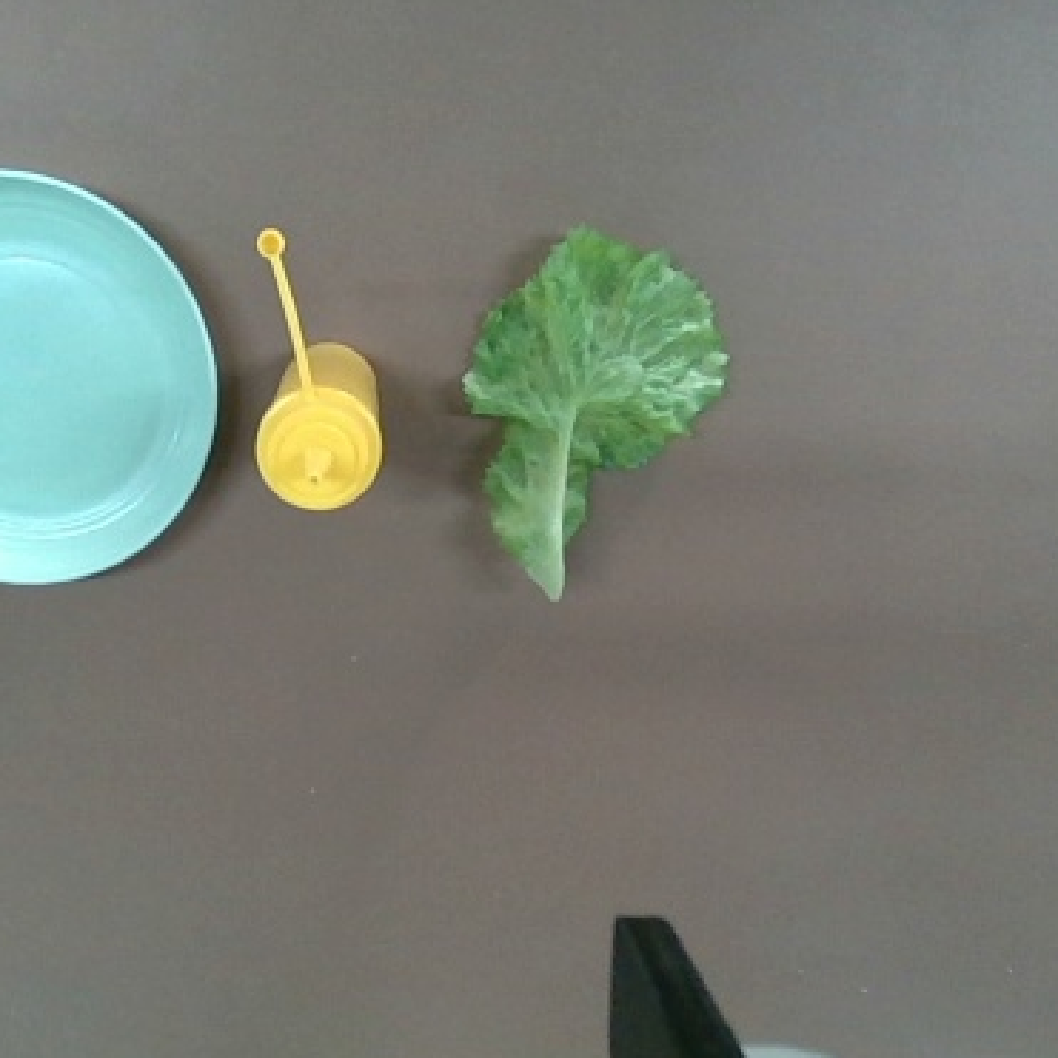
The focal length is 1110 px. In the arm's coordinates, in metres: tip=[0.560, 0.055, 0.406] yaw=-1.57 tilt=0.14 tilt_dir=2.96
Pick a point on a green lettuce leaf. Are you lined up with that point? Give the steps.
Green lettuce leaf: pixel (603, 357)
Going straight down, the gripper lands at: (362, 455)
Gap right in the picture ≈ 0.116 m
Gap up in the picture ≈ 0.050 m
Picture right, in the arm's axes = (cos(yaw), sin(yaw)) = (cos(-1.57), sin(-1.57)) = (0.001, -1.000)
Picture up, in the arm's axes = (-sin(yaw), cos(yaw)) = (1.000, 0.001)
Move = gap right × picture right + gap up × picture up = 0.116 × (0.001, -1.000) + 0.050 × (1.000, 0.001) = (0.050, -0.116) m
Target = tip + move = (0.560, 0.055) + (0.050, -0.116) = (0.610, -0.061) m
Distance to move = √(0.050² + (-0.116)²) = 0.126 m
Lined up (within 0.02 m)? 0.126 ≥ 0.02, so no
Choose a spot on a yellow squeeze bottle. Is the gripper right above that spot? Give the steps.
Yellow squeeze bottle: pixel (317, 434)
Going straight down, the gripper lands at: (362, 455)
Gap right in the picture ≈ -0.012 m
Gap up in the picture ≈ 0.035 m
Picture right, in the arm's axes = (cos(yaw), sin(yaw)) = (cos(-1.57), sin(-1.57)) = (0.001, -1.000)
Picture up, in the arm's axes = (-sin(yaw), cos(yaw)) = (1.000, 0.001)
Move = gap right × picture right + gap up × picture up = -0.012 × (0.001, -1.000) + 0.035 × (1.000, 0.001) = (0.035, 0.012) m
Target = tip + move = (0.560, 0.055) + (0.035, 0.012) = (0.595, 0.067) m
Distance to move = √(0.035² + 0.012²) = 0.037 m
Lined up (within 0.02 m)? 0.037 ≥ 0.02, so no
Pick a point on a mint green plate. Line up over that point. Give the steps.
Mint green plate: pixel (12, 386)
Going straight down, the gripper lands at: (362, 455)
Gap right in the picture ≈ -0.174 m
Gap up in the picture ≈ 0.037 m
Picture right, in the arm's axes = (cos(yaw), sin(yaw)) = (cos(-1.57), sin(-1.57)) = (0.001, -1.000)
Picture up, in the arm's axes = (-sin(yaw), cos(yaw)) = (1.000, 0.001)
Move = gap right × picture right + gap up × picture up = -0.174 × (0.001, -1.000) + 0.037 × (1.000, 0.001) = (0.037, 0.174) m
Target = tip + move = (0.560, 0.055) + (0.037, 0.174) = (0.597, 0.229) m
Distance to move = √(0.037² + 0.174²) = 0.178 m
Lined up to begin with (within 0.02 m)? 0.178 ≥ 0.02, so no
